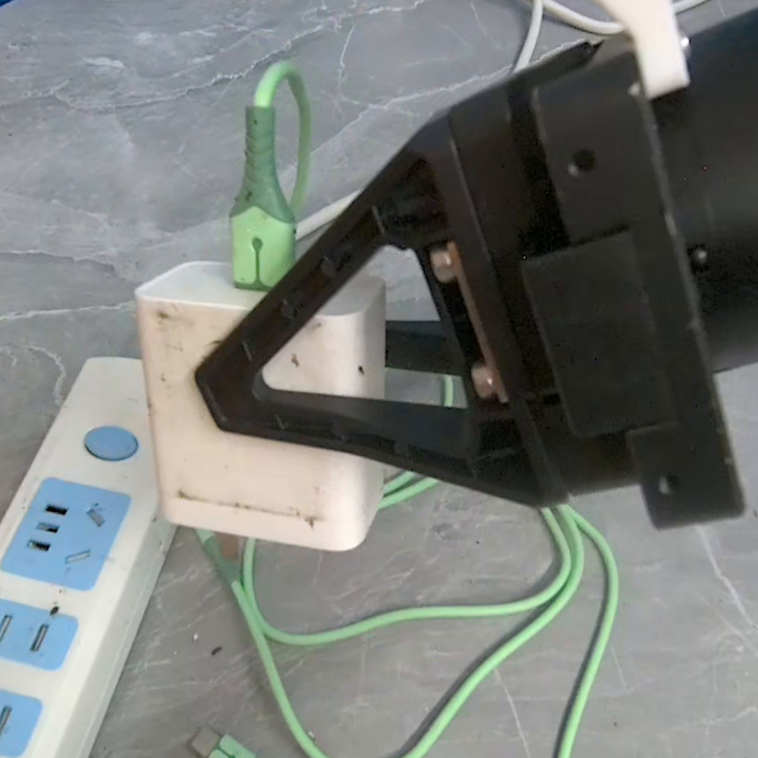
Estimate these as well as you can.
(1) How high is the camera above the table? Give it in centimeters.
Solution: It's 26.0 cm up.
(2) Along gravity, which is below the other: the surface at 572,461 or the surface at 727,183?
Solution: The surface at 572,461 is lower.
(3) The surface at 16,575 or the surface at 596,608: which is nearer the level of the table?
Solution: The surface at 596,608 is lower.
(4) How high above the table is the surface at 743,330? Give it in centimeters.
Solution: Its height is 16.6 cm.
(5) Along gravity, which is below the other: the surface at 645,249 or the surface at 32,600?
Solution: The surface at 32,600 is lower.
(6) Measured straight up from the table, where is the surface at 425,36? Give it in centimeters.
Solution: It's 0.0 cm up.
